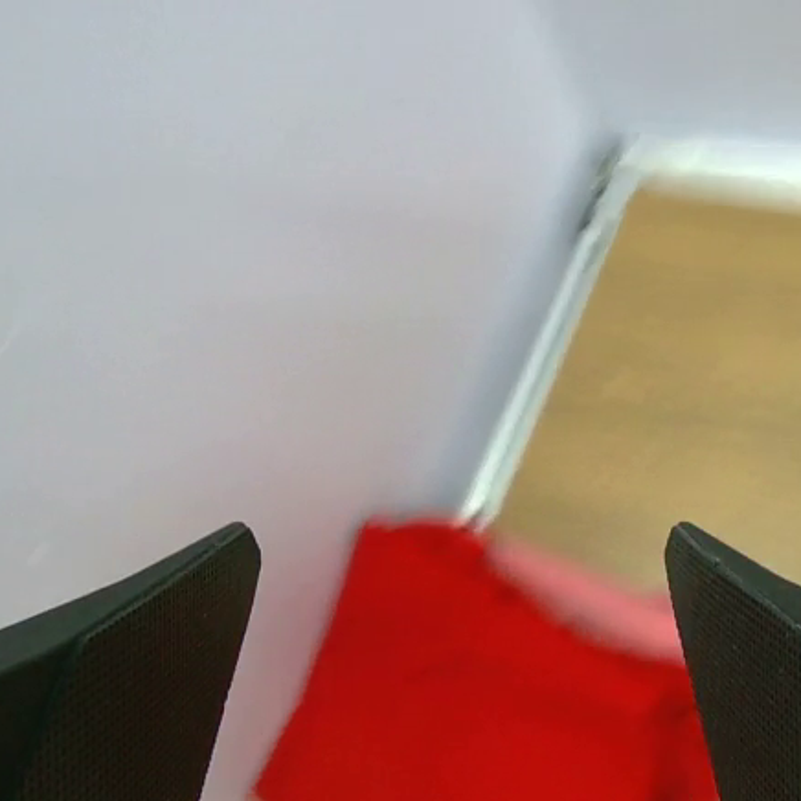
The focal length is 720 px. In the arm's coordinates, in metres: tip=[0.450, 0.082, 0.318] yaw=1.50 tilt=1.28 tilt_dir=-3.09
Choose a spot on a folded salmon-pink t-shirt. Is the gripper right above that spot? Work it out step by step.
Folded salmon-pink t-shirt: at (621, 616)
Where the gripper would land: (666, 662)
Gap right in the picture ≈ -0.023 m
Gap up in the picture ≈ 0.026 m
Picture right, in the arm's axes = (cos(yaw), sin(yaw)) = (cos(1.50), sin(1.50)) = (0.071, 0.997)
Picture up, in the arm's axes = (-sin(yaw), cos(yaw)) = (-0.997, 0.071)
Move = gap right × picture right + gap up × picture up = -0.023 × (0.071, 0.997) + 0.026 × (-0.997, 0.071) = (-0.028, -0.021) m
Target = tip + move = (0.450, 0.082) + (-0.028, -0.021) = (0.422, 0.061) m
Length of the move = √((-0.028)² + (-0.021)²) = 0.035 m
Lined up (within 0.02 m)? 0.035 ≥ 0.02, so no
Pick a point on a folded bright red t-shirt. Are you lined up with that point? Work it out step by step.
Folded bright red t-shirt: at (484, 726)
Where the gripper would land: (666, 662)
Gap right in the picture ≈ -0.099 m
Gap up in the picture ≈ -0.031 m
Picture right, in the arm's axes = (cos(yaw), sin(yaw)) = (cos(1.50), sin(1.50)) = (0.071, 0.997)
Picture up, in the arm's axes = (-sin(yaw), cos(yaw)) = (-0.997, 0.071)
Move = gap right × picture right + gap up × picture up = -0.099 × (0.071, 0.997) + (-0.031) × (-0.997, 0.071) = (0.024, -0.101) m
Target = tip + move = (0.450, 0.082) + (0.024, -0.101) = (0.474, -0.019) m
Length of the move = √(0.024² + (-0.101)²) = 0.104 m
Lined up (within 0.02 m)? 0.104 ≥ 0.02, so no
